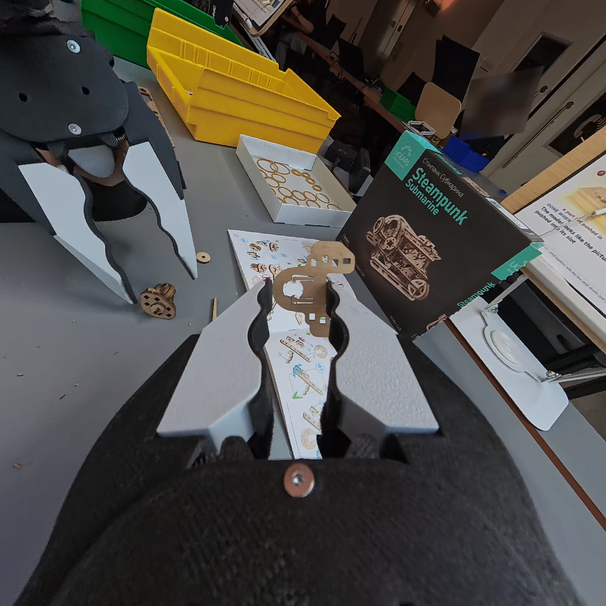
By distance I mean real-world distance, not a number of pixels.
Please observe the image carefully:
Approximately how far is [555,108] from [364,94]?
314.5cm

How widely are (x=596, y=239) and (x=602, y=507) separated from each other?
12.71 inches

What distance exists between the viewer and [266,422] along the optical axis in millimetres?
204

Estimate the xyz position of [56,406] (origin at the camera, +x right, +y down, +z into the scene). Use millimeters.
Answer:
(-153, 65, 158)

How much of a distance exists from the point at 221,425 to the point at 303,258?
294mm

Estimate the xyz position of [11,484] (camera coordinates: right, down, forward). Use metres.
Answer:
(-0.153, 0.095, 0.133)

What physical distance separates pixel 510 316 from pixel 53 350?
4.854 ft

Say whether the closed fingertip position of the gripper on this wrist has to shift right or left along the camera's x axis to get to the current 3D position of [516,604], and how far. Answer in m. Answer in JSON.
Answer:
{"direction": "right", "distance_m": 0.032}

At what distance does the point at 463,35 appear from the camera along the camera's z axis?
3.927 meters

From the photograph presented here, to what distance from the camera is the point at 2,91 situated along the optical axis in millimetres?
136

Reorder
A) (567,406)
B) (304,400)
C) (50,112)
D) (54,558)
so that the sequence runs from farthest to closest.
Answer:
(567,406) > (304,400) > (50,112) > (54,558)

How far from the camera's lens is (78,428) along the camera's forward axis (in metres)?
0.157

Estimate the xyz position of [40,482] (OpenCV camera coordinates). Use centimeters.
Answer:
(-14.2, 9.7, 13.8)

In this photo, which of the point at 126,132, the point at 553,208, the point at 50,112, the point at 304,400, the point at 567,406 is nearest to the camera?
the point at 50,112

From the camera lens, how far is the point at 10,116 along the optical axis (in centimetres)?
14.0

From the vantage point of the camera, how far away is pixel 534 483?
11.30 inches

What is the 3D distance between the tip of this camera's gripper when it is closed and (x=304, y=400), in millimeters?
124

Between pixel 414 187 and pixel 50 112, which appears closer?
pixel 50 112

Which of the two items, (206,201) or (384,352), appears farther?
(206,201)

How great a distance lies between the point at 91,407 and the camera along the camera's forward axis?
165 mm

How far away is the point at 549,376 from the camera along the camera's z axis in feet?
1.329

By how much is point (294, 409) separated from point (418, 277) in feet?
0.692

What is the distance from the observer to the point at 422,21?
4.380 meters

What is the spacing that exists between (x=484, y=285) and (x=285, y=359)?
8.31 inches

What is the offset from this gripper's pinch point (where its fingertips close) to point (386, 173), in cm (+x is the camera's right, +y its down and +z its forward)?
(10.8, -15.2, 17.1)

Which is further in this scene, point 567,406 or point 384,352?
point 567,406

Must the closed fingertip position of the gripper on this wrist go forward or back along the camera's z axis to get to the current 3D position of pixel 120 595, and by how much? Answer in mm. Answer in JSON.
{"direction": "back", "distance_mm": 115}
